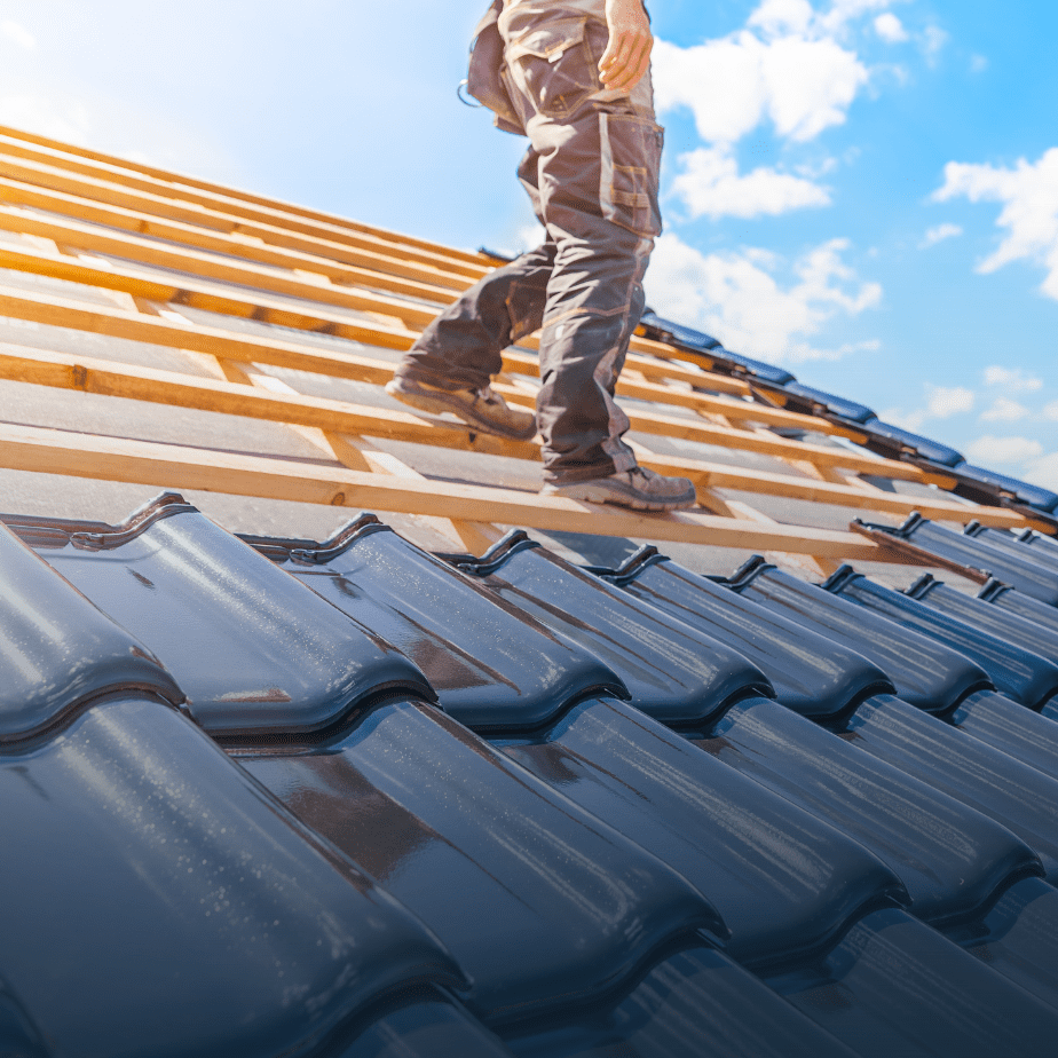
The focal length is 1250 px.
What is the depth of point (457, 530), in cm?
210.3
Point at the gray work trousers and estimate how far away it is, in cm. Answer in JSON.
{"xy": [575, 249], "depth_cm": 244.0}
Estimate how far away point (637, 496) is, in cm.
239.9
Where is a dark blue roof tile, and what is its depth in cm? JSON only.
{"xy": [490, 861], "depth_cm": 108.8}
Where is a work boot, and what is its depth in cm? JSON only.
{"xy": [631, 491], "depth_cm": 239.3}
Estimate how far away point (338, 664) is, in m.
1.264
